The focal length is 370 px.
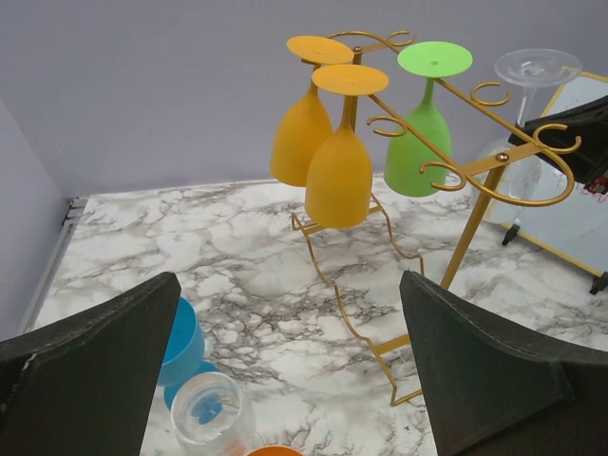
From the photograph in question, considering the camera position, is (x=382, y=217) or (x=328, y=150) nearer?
(x=328, y=150)

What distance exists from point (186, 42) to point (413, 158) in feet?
1.313

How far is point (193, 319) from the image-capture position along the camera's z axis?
15.15 inches

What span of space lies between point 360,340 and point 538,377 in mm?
495

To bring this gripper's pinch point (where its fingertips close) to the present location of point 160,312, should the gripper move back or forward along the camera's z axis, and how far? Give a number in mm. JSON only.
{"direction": "back", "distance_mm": 20}

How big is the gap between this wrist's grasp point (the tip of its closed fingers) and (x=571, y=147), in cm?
31.8

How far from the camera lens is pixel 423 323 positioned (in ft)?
0.405

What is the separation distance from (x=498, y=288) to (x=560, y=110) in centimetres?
32.1

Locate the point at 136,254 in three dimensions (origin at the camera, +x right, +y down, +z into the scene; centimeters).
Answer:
(-29.7, 3.7, 64.5)

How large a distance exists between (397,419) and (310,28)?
0.583 m

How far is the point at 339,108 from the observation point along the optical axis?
69.8 cm

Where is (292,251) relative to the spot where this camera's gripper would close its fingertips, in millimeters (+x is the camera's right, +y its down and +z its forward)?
(-20, 14, 505)

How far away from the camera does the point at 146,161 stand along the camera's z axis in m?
0.728

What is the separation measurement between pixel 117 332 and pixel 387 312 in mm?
512

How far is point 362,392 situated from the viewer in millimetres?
488

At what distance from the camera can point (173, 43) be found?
0.578 meters

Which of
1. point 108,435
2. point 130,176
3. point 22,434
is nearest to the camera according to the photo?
point 22,434

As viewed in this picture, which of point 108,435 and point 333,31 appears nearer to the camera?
point 108,435

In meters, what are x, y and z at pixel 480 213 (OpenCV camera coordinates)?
(0.153, -0.017, 0.328)

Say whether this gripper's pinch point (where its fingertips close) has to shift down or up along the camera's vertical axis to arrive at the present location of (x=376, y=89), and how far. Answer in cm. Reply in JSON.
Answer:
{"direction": "up", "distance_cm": 15.4}

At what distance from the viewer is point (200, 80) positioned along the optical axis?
62.6cm

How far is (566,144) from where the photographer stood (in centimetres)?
34.1

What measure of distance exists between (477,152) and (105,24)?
0.741 m

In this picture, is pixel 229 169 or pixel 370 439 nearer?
pixel 370 439

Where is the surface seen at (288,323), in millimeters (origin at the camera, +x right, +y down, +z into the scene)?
(-28, 136, 557)

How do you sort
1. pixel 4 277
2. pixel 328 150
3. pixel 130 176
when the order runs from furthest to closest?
1. pixel 130 176
2. pixel 4 277
3. pixel 328 150

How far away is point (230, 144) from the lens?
0.726m
